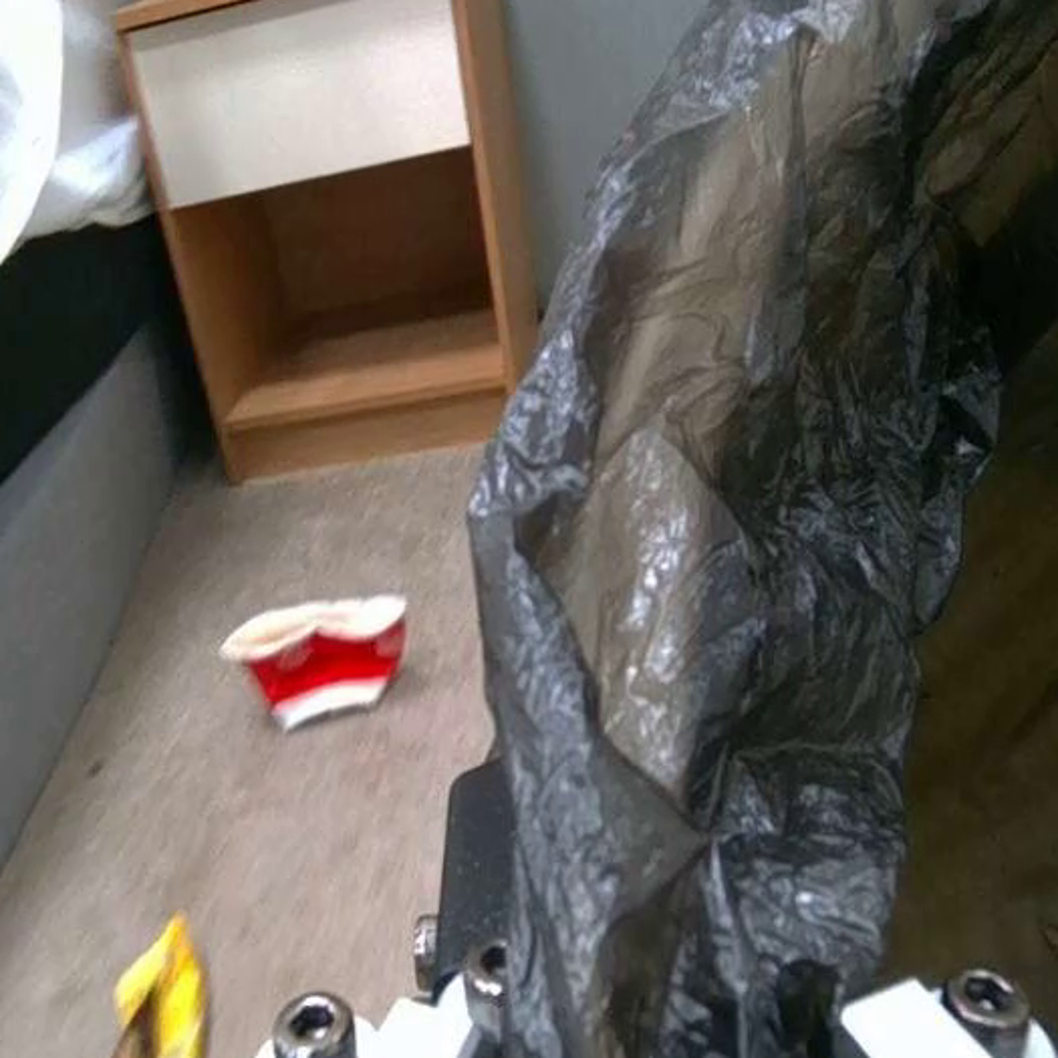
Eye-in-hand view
What does the red-and-white cup measure lengthwise in centimeters? Return JSON. Answer: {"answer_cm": 13.5}
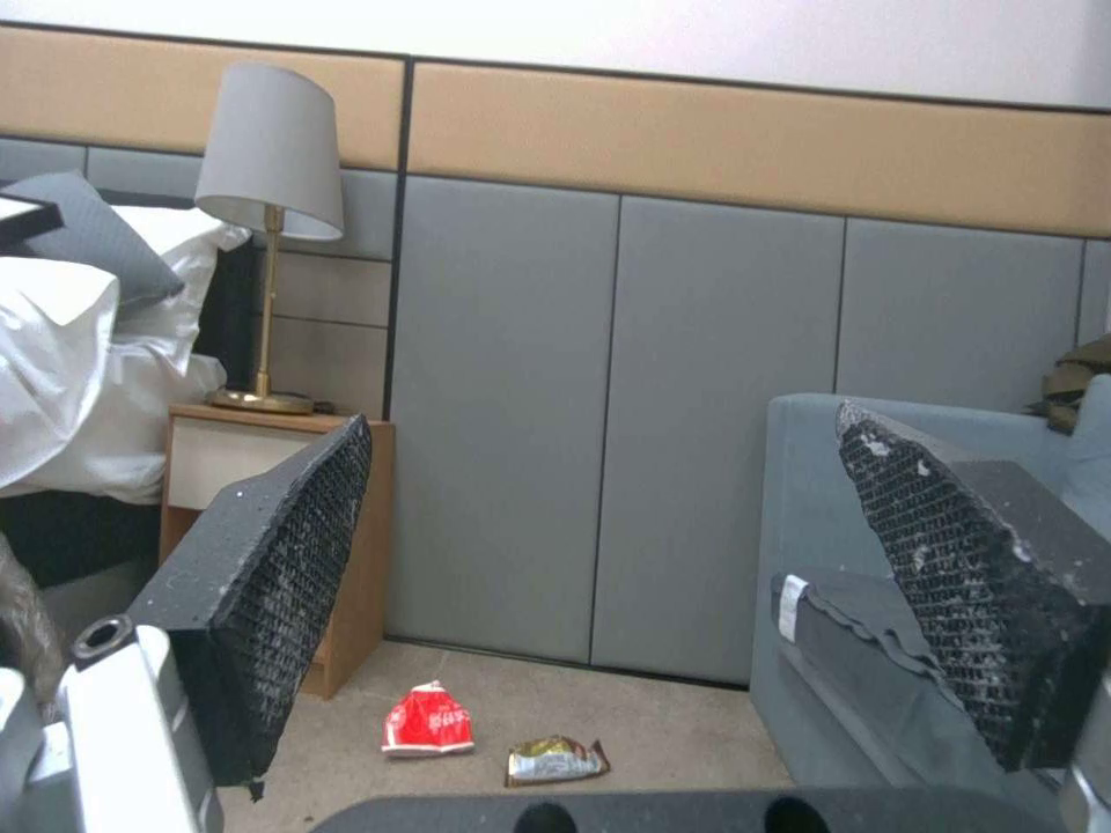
What does the red pack measure lengthwise in centimeters? Return JSON. Answer: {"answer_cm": 14.8}
